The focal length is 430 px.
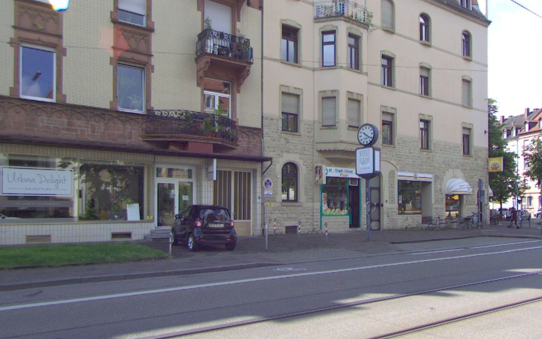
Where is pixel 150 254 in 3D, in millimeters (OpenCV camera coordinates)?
(-3435, 2319, 11957)

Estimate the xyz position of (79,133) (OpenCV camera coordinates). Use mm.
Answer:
(-7347, -1325, 16290)

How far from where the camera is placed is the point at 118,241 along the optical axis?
44.7 ft

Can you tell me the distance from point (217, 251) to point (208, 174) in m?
5.96

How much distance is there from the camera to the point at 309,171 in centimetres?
2298

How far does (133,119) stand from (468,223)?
24998 millimetres

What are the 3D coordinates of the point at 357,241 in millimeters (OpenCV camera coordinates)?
(3689, 2954, 18161)

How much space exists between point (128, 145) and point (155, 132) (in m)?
1.58

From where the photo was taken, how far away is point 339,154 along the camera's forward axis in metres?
23.5

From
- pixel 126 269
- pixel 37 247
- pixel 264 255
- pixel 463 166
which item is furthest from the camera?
pixel 463 166

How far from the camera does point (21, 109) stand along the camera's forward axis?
15.2 m

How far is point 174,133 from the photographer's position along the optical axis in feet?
58.0

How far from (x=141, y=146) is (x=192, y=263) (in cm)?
681

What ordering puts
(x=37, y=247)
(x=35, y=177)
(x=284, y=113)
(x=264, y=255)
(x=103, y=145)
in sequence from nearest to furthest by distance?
1. (x=37, y=247)
2. (x=264, y=255)
3. (x=35, y=177)
4. (x=103, y=145)
5. (x=284, y=113)

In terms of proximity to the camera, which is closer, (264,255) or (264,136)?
(264,255)

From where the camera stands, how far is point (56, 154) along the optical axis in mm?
16015

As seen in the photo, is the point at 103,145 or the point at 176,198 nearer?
the point at 103,145

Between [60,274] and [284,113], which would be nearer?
[60,274]

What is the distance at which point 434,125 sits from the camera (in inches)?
1179

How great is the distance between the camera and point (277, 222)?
21431 mm

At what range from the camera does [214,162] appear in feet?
64.3

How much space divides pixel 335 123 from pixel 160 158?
962 cm

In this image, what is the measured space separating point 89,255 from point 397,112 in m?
21.7
